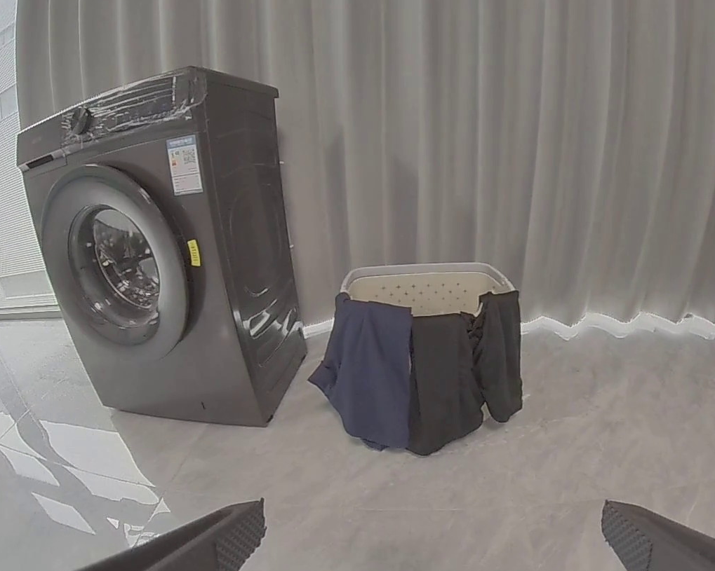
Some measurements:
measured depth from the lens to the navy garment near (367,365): 28.7 in
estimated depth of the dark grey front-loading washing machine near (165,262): 29.5 in
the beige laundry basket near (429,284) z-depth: 38.3 in
